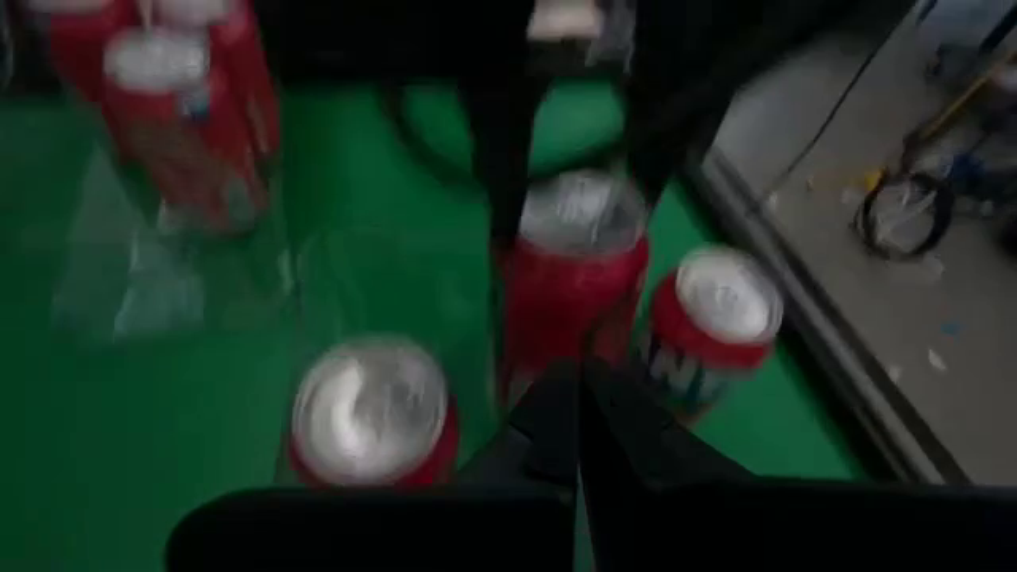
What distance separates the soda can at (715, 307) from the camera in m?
About 0.251 metres from the camera.
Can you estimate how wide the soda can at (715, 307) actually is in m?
About 0.083 metres across.
